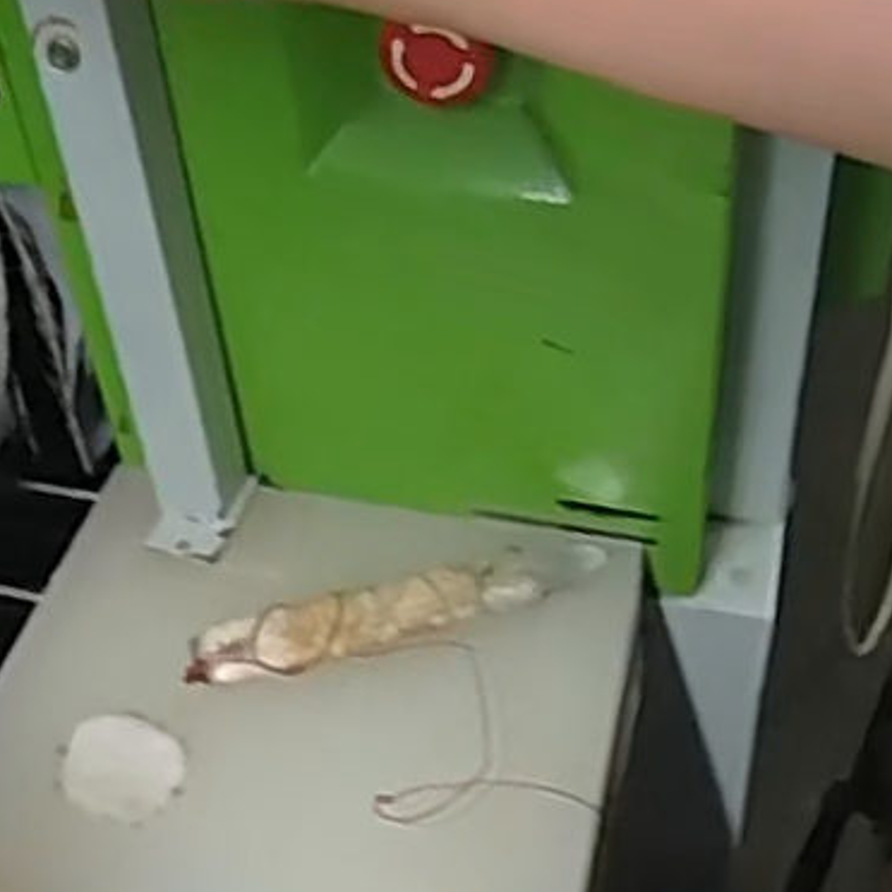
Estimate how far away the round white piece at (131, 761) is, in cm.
53.3
